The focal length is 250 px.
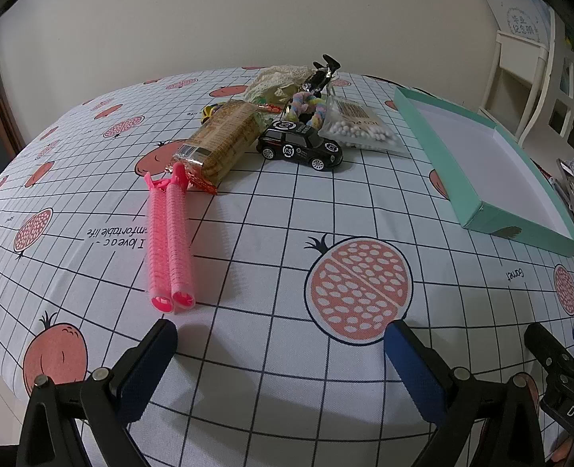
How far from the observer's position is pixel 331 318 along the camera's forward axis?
11.8cm

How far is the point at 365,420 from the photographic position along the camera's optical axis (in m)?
0.08

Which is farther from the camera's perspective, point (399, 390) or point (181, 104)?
point (181, 104)

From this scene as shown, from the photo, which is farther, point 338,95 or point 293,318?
point 338,95

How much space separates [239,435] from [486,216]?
8.57 inches

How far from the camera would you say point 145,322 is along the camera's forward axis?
112mm

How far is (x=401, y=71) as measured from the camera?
496 millimetres

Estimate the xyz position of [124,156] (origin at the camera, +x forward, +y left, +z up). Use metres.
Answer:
(0.229, 0.186, 0.094)

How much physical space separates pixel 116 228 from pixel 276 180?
0.13 m

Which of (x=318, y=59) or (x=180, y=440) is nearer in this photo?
(x=180, y=440)

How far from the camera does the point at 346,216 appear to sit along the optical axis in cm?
16.6

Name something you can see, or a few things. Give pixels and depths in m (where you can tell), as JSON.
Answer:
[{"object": "pastel braided tie", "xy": [305, 105]}, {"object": "black clip", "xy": [322, 73], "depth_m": 0.241}, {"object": "black toy car", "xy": [300, 146], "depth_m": 0.190}]

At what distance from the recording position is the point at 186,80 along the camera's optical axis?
45.4cm

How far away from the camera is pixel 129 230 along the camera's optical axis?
0.511ft

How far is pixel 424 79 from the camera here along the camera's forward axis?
494 mm

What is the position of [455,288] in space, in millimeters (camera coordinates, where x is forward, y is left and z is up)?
(129, -111, -33)

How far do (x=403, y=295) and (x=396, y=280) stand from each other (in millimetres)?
10

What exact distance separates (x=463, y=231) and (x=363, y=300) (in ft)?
0.38
